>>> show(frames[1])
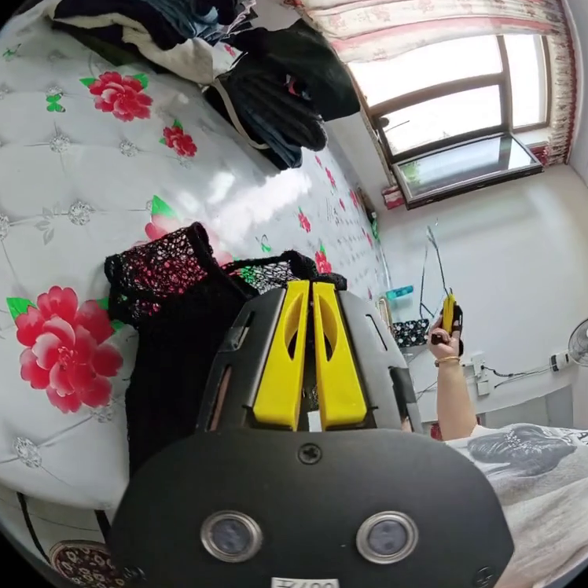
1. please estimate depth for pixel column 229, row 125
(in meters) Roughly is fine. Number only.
0.5
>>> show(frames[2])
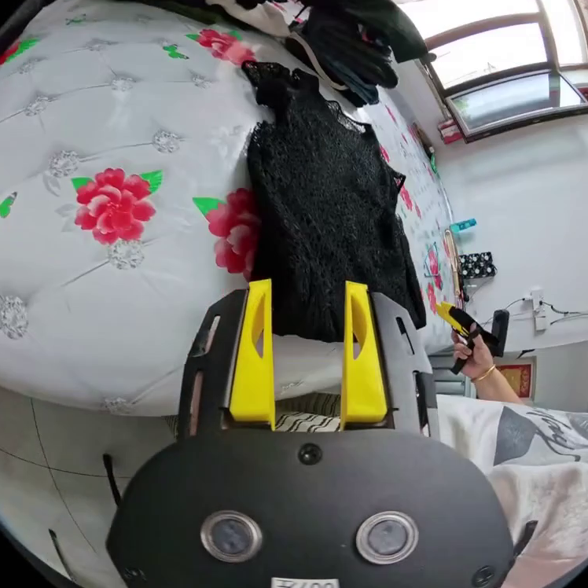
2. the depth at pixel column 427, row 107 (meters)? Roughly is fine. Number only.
1.3
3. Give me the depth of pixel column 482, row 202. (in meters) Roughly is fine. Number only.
1.3
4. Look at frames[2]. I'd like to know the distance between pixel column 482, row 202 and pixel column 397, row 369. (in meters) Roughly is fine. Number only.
2.2
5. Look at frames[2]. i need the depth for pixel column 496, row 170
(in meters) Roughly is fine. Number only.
1.2
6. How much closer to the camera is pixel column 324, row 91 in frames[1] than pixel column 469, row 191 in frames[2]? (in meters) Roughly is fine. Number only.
1.0
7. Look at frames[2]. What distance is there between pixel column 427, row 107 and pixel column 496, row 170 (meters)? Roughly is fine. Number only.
0.8
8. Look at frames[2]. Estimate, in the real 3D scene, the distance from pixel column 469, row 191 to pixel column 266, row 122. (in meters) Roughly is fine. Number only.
2.1
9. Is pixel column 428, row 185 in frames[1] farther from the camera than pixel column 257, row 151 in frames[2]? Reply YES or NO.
YES
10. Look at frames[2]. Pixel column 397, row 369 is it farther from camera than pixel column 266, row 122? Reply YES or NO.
NO
